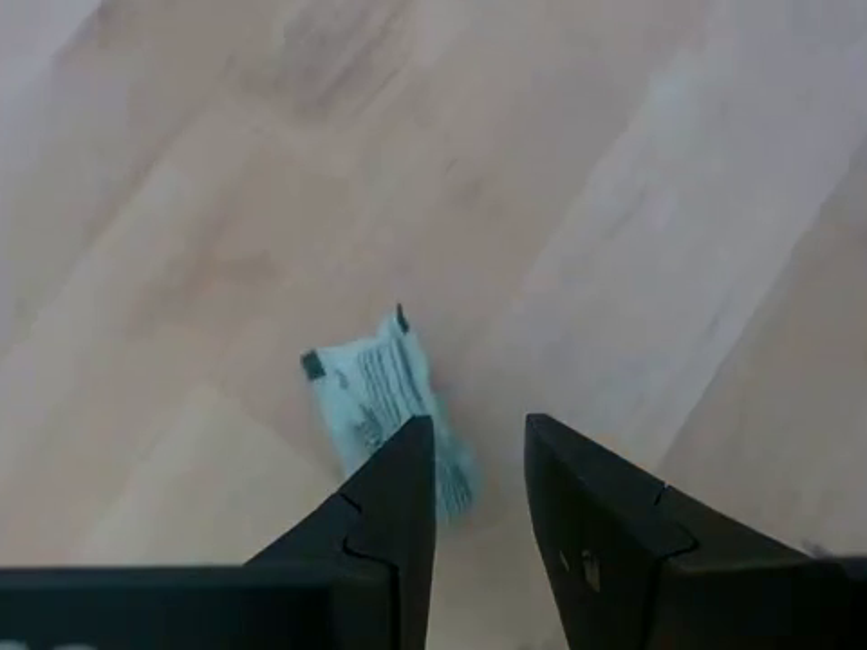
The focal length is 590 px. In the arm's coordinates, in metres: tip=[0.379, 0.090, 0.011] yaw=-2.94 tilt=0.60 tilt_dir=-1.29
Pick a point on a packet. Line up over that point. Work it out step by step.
Packet: pixel (387, 407)
Spot straight below the gripper: (472, 438)
Error right in the image ≈ -0.017 m
Error up in the image ≈ 0.007 m
Image right, in the arm's axes = (cos(yaw), sin(yaw)) = (cos(-2.94), sin(-2.94)) = (-0.980, -0.200)
Image up, in the arm's axes = (-sin(yaw), cos(yaw)) = (0.200, -0.980)
Move = error right × image right + error up × image up = -0.017 × (-0.980, -0.200) + 0.007 × (0.200, -0.980) = (0.018, -0.003) m
Goal = tip + move = (0.379, 0.090) + (0.018, -0.003) = (0.397, 0.087) m
Length of the move = √(0.018² + (-0.003)²) = 0.018 m
Lined up before moving (within 0.02 m)? 0.018 < 0.02, so yes
